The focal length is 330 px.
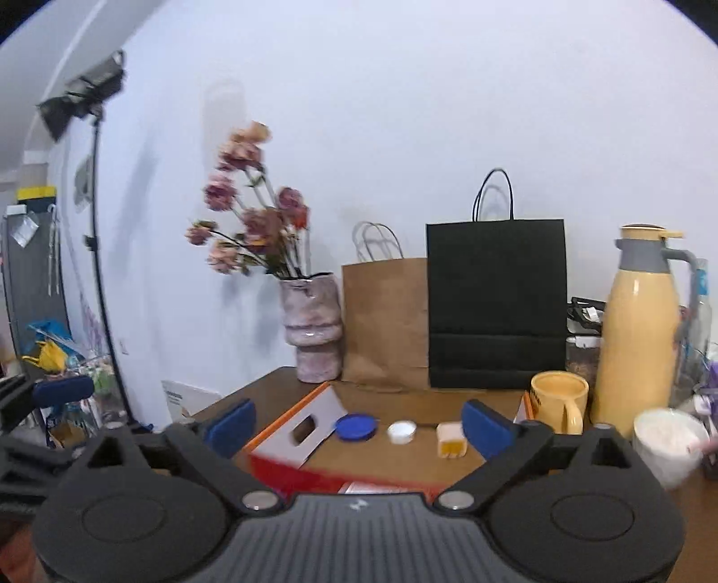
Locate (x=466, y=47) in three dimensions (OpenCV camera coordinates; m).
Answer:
(0.230, -0.602, 0.512)

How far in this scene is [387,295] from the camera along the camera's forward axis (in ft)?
2.206

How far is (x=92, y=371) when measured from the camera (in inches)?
50.67

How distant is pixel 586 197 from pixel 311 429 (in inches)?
25.60

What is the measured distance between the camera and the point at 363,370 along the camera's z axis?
721 millimetres

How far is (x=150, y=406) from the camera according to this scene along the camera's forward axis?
1397mm

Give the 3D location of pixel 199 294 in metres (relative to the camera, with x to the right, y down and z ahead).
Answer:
(-0.542, -0.096, 1.028)

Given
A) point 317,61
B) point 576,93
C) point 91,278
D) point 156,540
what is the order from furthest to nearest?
point 91,278 > point 317,61 > point 576,93 > point 156,540

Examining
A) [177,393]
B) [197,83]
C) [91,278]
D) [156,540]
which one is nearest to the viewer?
[156,540]

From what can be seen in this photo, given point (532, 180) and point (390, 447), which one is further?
point (532, 180)

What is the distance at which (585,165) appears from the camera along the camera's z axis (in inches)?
19.13

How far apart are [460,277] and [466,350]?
0.424 ft

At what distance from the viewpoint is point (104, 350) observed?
1.556 m

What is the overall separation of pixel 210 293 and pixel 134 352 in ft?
2.459

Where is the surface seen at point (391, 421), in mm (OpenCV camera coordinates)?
(51, 162, 534)

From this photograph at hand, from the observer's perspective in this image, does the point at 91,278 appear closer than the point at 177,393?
No

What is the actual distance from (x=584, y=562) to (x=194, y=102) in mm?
1311

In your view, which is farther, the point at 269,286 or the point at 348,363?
the point at 269,286

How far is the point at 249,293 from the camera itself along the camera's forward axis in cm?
92.2

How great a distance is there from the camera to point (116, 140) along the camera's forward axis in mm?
1133

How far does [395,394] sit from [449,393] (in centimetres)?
8.9

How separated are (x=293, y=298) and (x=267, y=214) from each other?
191 millimetres

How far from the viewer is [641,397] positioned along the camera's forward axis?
33.4 cm
